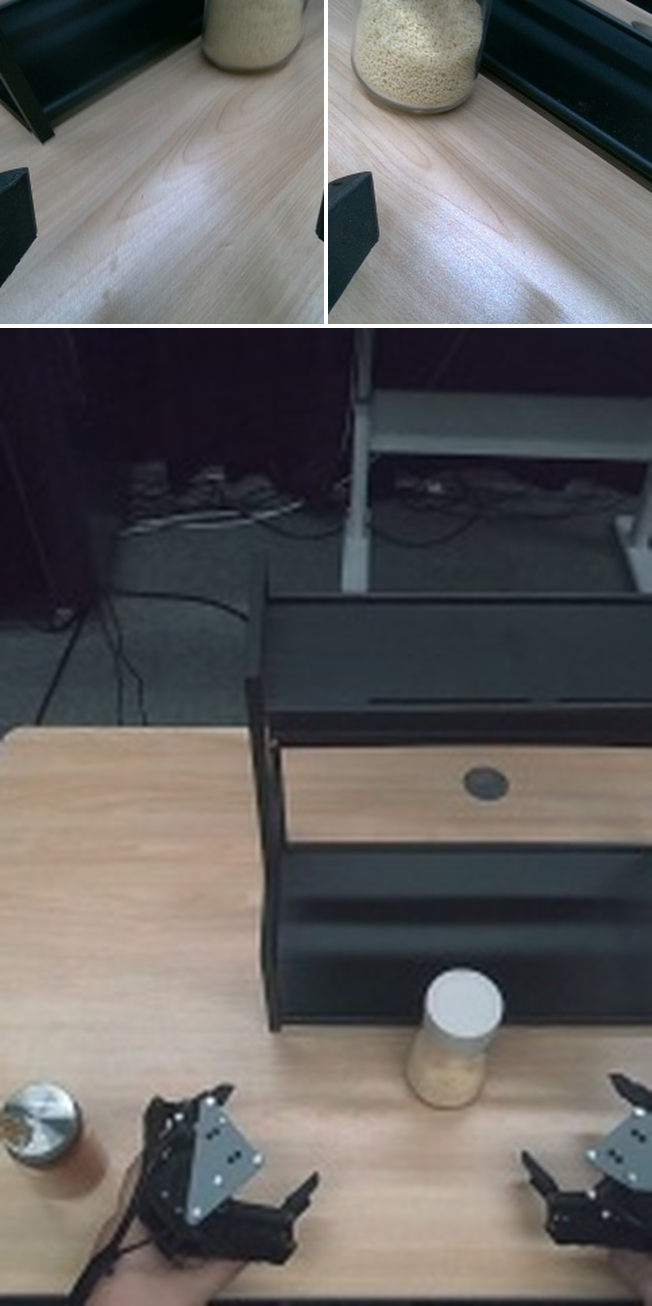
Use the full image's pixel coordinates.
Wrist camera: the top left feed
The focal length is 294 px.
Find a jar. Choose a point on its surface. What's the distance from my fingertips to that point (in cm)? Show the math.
Where the fingertips would meet: at (171, 181), depth ≈ 11.4 cm
Jar: at (252, 34), depth ≈ 18.4 cm
Ahead = object depth - fingertip depth = 18.4 - 11.4 = 7.0 cm
Right of the fingertips ≈ 5.7 cm
Down from the fingertips ≈ -8.8 cm
Total distance = √(ahead² + right² + down²) = √(7.0² + 5.7² + (-8.8)²) = 12.6 cm
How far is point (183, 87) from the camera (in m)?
0.206
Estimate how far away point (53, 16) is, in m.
0.292
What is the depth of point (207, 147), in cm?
16.6
